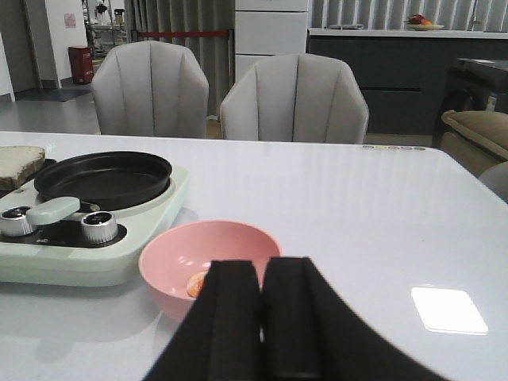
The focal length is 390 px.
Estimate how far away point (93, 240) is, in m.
0.38
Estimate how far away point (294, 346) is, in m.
0.08
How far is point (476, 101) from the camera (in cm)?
176.6
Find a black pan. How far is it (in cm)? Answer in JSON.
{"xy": [117, 180], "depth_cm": 53.8}
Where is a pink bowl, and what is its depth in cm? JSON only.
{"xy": [184, 250], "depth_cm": 40.9}
